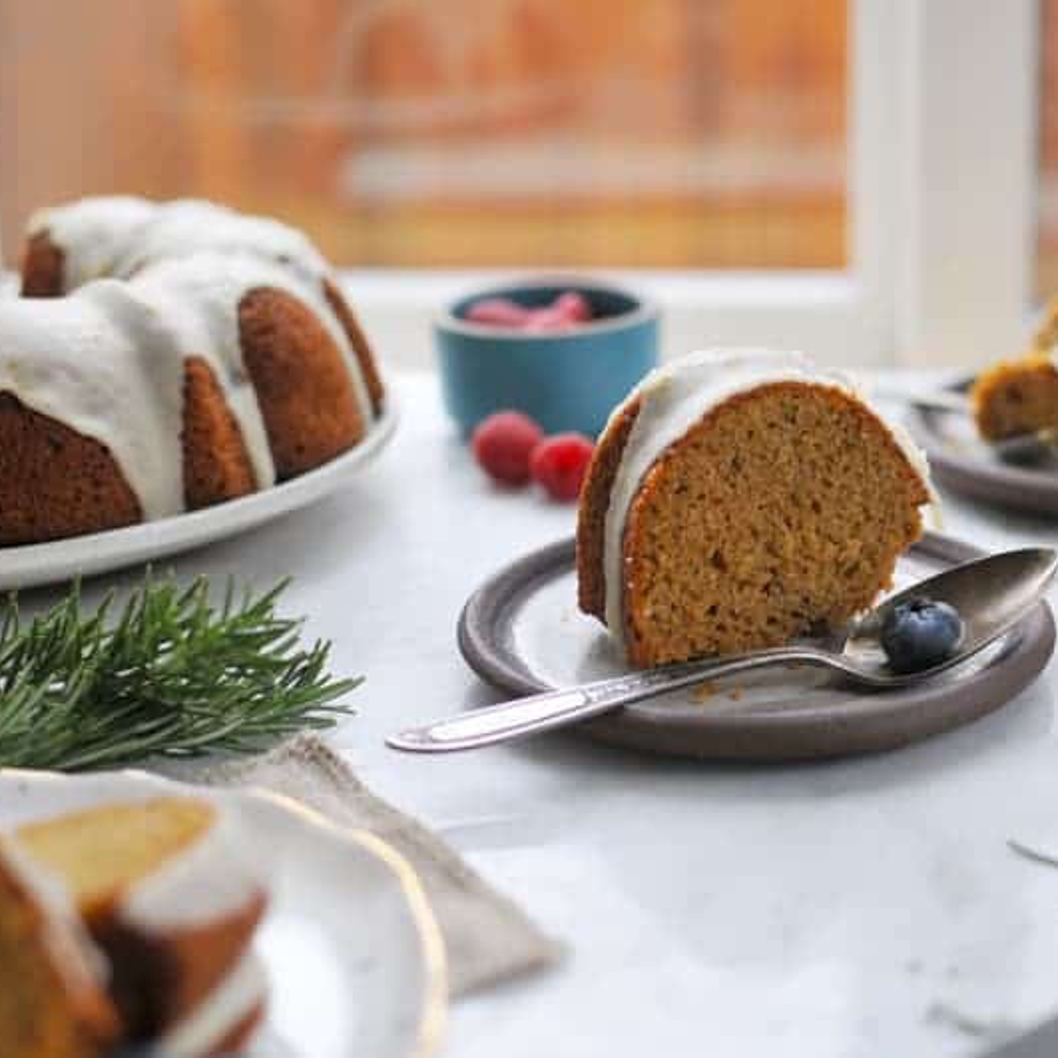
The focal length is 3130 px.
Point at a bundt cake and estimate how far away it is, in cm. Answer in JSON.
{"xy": [168, 240], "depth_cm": 97.5}
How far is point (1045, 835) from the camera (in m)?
0.727
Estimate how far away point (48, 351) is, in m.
0.865
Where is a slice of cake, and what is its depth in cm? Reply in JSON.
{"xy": [742, 509], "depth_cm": 80.6}
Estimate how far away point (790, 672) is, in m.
0.801
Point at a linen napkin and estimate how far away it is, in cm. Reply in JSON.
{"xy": [435, 863], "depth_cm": 71.5}
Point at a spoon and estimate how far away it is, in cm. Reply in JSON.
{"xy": [839, 650], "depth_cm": 81.2}
